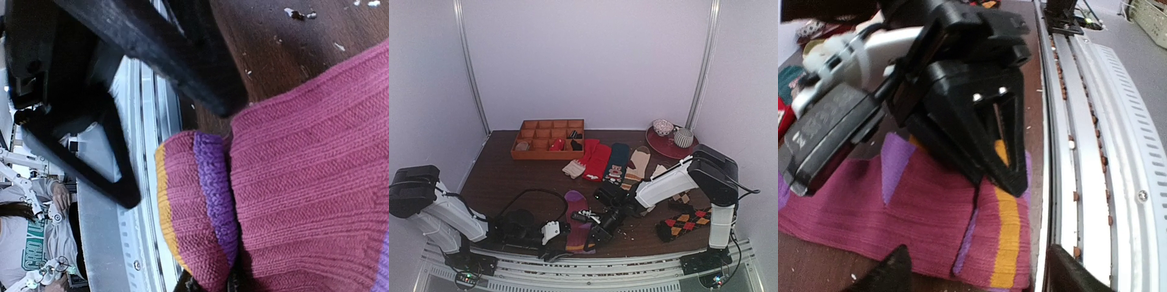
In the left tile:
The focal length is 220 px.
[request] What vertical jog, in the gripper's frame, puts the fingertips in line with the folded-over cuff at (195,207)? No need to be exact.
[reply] About 4 centimetres up.
